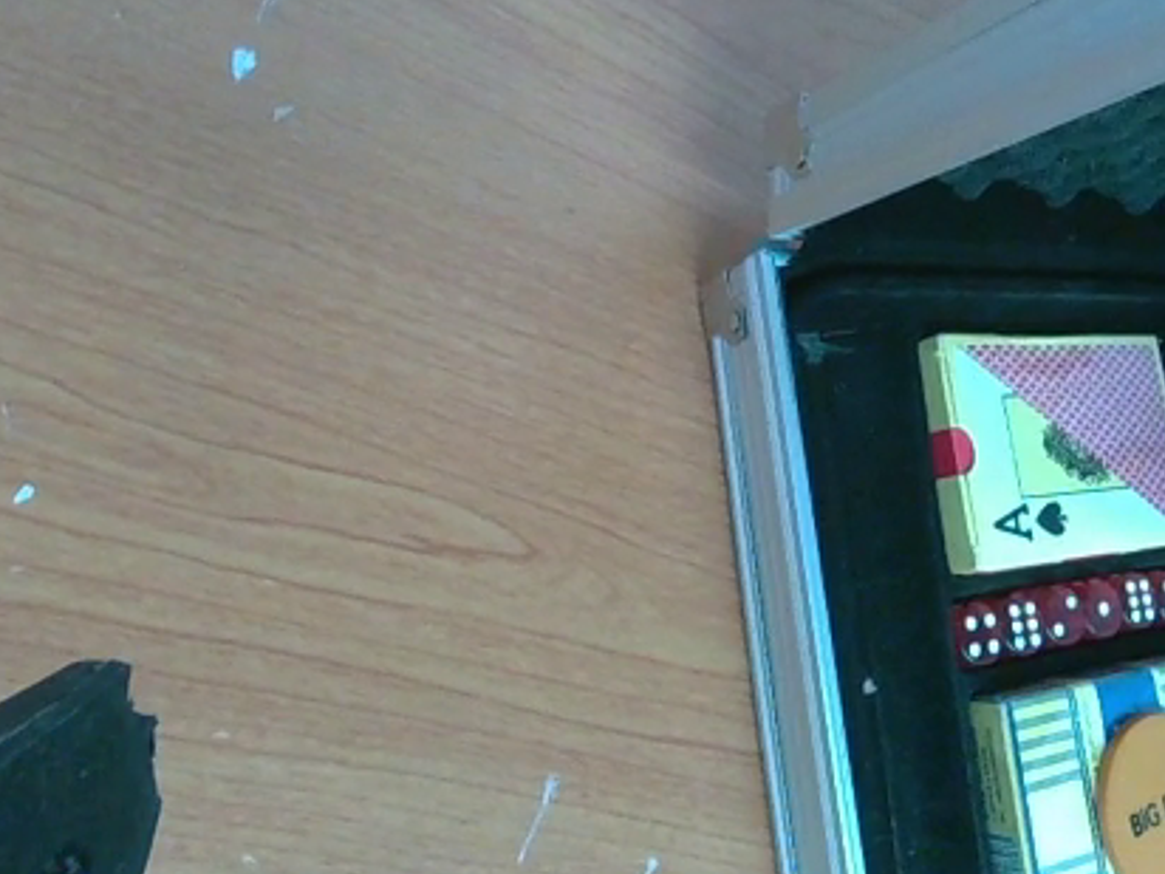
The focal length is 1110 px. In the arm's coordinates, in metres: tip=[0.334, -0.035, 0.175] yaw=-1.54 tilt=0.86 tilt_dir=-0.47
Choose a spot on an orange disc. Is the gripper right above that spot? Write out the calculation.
Orange disc: pixel (1143, 765)
Where the gripper would land: (290, 697)
Gap right in the image ≈ 0.219 m
Gap up in the image ≈ -0.019 m
Image right, in the arm's axes = (cos(yaw), sin(yaw)) = (cos(-1.54), sin(-1.54)) = (0.031, -1.000)
Image up, in the arm's axes = (-sin(yaw), cos(yaw)) = (1.000, 0.031)
Move = gap right × image right + gap up × image up = 0.219 × (0.031, -1.000) + (-0.019) × (1.000, 0.031) = (-0.012, -0.220) m
Goal = tip + move = (0.334, -0.035) + (-0.012, -0.220) = (0.322, -0.255) m
Distance to move = √((-0.012)² + (-0.220)²) = 0.220 m
Lined up (within 0.02 m)? 0.220 ≥ 0.02, so no
